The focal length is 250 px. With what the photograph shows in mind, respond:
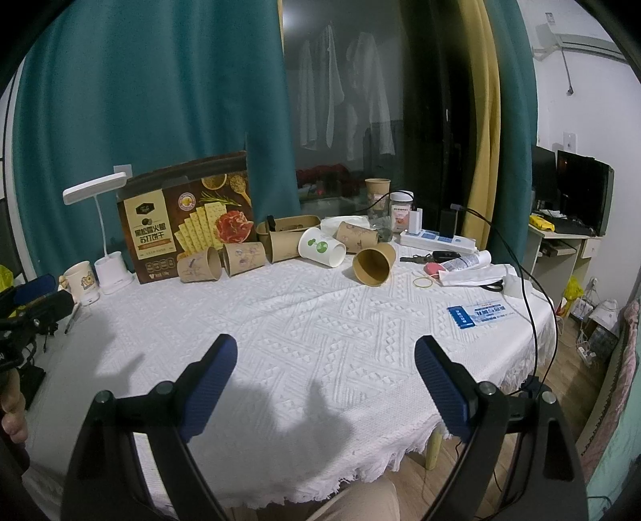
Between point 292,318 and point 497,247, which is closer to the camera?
point 292,318

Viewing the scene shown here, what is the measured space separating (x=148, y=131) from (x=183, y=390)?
0.679 meters

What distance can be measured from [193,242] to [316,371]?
41.5cm

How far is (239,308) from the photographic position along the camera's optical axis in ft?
1.337

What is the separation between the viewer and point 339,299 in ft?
1.372

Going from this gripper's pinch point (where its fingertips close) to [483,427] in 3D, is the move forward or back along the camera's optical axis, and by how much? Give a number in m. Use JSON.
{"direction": "back", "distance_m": 0.081}

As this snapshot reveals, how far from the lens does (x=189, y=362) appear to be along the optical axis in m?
0.294

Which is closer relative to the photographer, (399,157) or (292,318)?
(292,318)

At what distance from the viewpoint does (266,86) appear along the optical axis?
462 millimetres

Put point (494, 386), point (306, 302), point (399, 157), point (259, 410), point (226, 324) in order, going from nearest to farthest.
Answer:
point (494, 386), point (259, 410), point (226, 324), point (306, 302), point (399, 157)

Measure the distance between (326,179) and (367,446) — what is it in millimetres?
1050

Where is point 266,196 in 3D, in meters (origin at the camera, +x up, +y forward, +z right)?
(0.193, 0.628, -0.154)

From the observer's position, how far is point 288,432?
8.23 inches

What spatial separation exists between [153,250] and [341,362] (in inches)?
19.47

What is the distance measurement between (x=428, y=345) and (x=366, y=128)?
1.446 m

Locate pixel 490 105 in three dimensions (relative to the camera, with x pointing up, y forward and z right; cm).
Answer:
(62.6, 62.2, 63.8)

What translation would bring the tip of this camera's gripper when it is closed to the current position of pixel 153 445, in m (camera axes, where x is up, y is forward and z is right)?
(-0.013, -0.088, -0.048)

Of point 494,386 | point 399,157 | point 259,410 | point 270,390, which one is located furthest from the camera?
point 399,157

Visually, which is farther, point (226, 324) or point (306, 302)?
point (306, 302)

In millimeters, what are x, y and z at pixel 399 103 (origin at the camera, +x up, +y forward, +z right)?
(901, 1079, 410)

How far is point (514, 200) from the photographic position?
73.7 cm

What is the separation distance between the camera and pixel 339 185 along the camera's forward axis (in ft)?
3.699

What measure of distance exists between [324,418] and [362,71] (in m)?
1.618

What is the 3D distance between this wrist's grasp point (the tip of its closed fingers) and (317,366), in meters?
0.184

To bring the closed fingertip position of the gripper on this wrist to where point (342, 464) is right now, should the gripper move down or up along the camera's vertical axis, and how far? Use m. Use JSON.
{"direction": "down", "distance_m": 0.150}

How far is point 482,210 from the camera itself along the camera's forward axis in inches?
32.77

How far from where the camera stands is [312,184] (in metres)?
1.027
